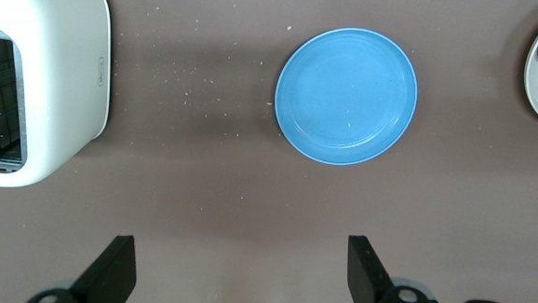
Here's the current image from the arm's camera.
Question: Say whether I should move up or down, in my camera's view, to point at the toaster near <37, 37>.
(A) up (B) down
Answer: (A)

Question: How far should the fingers shift up or down, in the wrist frame, to be in line with the blue plate near <346, 95>?
(A) 2 in up (B) 2 in down
Answer: (A)

Question: What's the left-right separation from the fingertips to the toaster near <37, 37>?
(A) 8 in left (B) 8 in right
Answer: (A)

Question: how much to nudge the hand left or right for the blue plate near <346, 95>
(A) 5 in right (B) 5 in left
Answer: (A)

Question: tcp to the toaster near <37, 37> along the approach axis, how far
(A) 22 in (B) 13 in (C) 7 in
Answer: (C)

